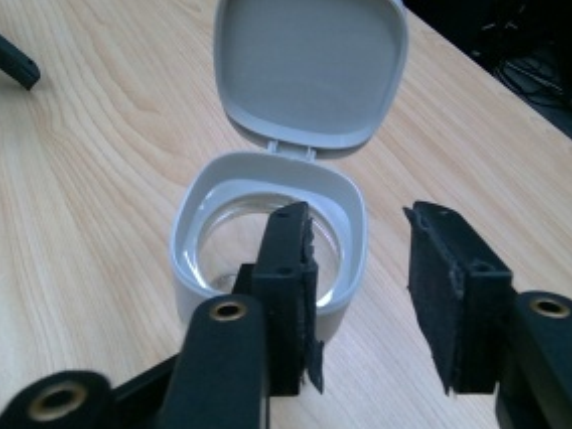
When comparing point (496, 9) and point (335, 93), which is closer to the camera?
point (335, 93)

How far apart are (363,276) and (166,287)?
0.404 ft

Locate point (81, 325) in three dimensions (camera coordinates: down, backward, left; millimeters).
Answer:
(60, -248, 110)

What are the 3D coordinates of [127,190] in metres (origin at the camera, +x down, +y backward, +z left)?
(-0.017, -0.306, 0.106)

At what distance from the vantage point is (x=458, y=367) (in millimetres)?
76

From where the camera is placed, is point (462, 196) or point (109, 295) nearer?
point (109, 295)

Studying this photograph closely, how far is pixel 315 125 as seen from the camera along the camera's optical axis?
0.630 ft

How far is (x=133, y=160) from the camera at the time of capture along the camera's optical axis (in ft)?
1.06

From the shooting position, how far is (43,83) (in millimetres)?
359

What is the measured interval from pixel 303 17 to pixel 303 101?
1.37 inches

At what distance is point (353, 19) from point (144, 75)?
0.884ft

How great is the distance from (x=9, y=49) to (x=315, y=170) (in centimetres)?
27.2

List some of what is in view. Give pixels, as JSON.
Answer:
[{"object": "jar", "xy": [188, 262]}]

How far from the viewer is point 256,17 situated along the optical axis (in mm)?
166

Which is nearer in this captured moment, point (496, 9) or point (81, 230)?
point (81, 230)

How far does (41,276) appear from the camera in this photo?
0.860 feet

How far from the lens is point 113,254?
0.904 ft

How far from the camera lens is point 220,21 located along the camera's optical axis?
0.17 m
